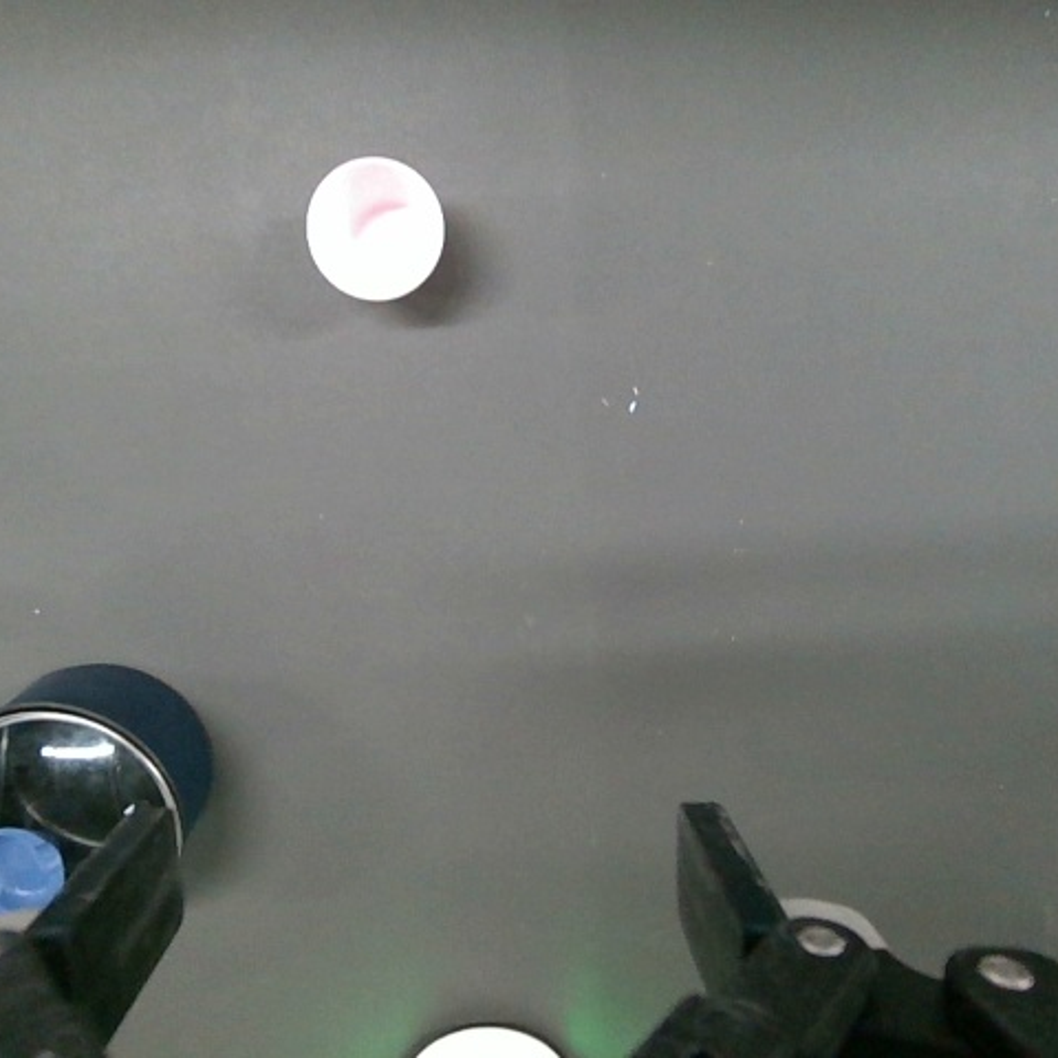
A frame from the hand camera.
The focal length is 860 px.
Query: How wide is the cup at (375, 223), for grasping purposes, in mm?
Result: I'd put it at 82 millimeters.
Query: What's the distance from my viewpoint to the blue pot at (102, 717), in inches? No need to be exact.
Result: I'd estimate 22 inches.
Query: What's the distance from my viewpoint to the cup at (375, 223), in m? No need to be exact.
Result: I'd say 0.52 meters.
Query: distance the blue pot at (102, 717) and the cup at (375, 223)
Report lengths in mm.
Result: About 361 millimeters.
